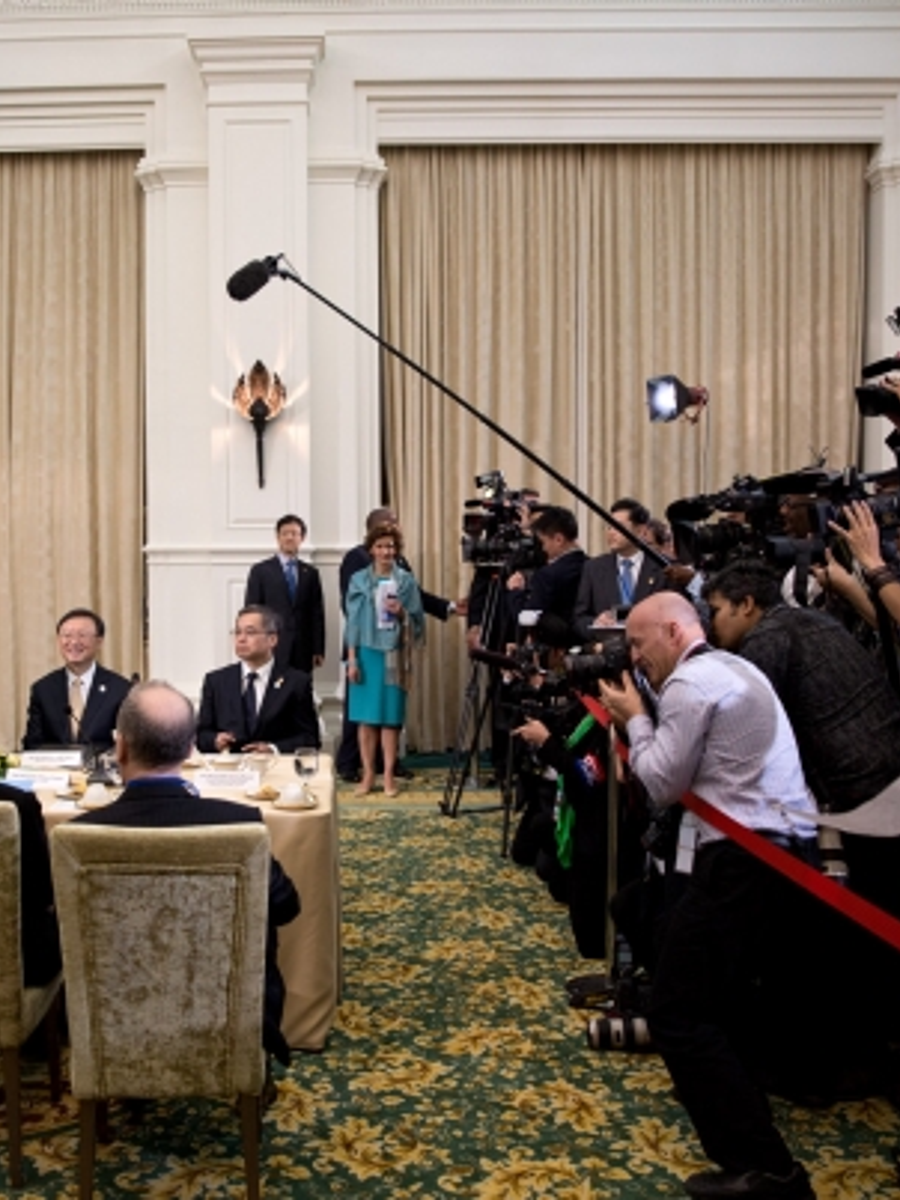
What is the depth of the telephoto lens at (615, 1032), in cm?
333.6
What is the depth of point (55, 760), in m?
4.074
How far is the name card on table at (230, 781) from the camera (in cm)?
361.1
